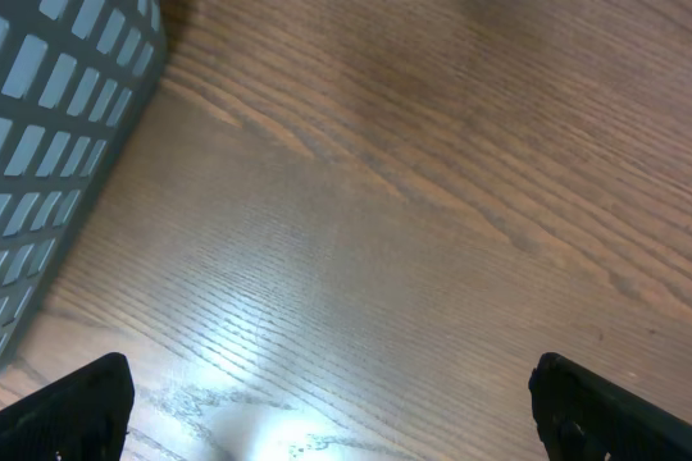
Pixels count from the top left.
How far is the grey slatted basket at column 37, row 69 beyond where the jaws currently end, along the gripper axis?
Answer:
11.8 centimetres
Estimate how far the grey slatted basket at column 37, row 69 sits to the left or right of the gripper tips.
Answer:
left: 12.3 centimetres
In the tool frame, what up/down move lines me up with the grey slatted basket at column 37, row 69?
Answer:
up: 5.7 centimetres
